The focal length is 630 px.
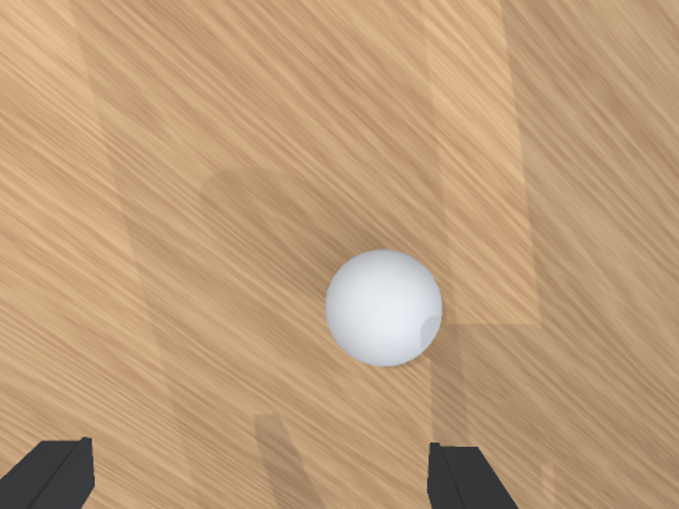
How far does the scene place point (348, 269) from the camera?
21.5 centimetres

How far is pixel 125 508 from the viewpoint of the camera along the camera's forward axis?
11.15 inches

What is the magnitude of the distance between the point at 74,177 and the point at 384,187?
111mm

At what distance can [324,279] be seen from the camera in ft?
0.79

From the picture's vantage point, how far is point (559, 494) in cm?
29.4

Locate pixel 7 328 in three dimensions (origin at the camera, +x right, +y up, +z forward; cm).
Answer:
(-13.1, -2.9, 24.2)

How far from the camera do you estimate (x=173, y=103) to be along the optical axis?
21.1 centimetres

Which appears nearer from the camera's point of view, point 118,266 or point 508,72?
point 508,72

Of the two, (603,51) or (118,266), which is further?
(118,266)

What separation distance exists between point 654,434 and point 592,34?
0.580 feet

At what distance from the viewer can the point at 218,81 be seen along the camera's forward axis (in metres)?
0.21

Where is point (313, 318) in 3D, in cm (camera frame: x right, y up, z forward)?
(-1.1, -2.5, 24.8)

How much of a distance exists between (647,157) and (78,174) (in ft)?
0.67

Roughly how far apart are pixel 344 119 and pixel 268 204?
4.1 cm

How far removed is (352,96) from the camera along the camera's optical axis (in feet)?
0.70

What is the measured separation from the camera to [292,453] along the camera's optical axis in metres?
0.28

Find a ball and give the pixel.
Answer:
[384, 307]
